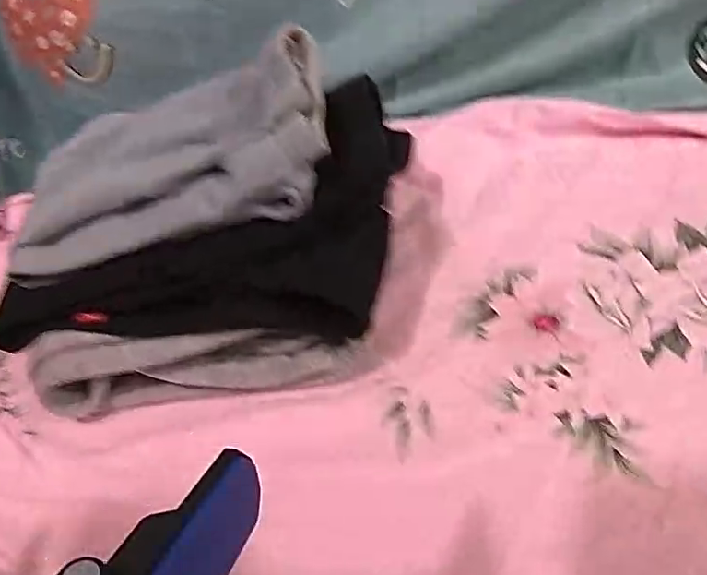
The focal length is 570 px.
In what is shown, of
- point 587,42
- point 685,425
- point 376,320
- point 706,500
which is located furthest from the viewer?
point 587,42

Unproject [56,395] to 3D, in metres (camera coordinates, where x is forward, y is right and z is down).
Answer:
(0.336, -0.201, 0.068)

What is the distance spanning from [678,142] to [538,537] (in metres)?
0.393

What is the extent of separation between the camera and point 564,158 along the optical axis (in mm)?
456

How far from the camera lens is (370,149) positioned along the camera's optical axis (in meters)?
0.309

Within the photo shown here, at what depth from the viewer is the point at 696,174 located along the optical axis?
0.410 metres

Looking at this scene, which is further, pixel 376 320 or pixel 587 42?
pixel 587 42

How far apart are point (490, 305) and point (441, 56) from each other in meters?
0.260

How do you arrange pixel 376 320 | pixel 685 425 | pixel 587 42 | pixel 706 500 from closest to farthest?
pixel 706 500 → pixel 685 425 → pixel 376 320 → pixel 587 42

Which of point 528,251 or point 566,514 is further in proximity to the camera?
point 528,251

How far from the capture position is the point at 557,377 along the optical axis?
30.4 cm

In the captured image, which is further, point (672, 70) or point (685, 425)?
point (672, 70)

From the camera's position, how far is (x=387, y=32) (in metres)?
0.484

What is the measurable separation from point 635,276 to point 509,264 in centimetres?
8.8

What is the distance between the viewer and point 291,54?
0.315 meters

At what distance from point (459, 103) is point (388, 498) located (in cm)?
37.5

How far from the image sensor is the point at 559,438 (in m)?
0.273

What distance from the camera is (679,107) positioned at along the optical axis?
457 mm

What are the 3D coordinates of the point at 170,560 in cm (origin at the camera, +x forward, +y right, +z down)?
(8.1, -3.2, 4.3)

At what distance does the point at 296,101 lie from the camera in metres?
0.298

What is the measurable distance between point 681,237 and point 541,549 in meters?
0.262

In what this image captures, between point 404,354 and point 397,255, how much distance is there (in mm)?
92

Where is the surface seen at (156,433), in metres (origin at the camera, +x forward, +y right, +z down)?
(0.334, -0.127, 0.088)
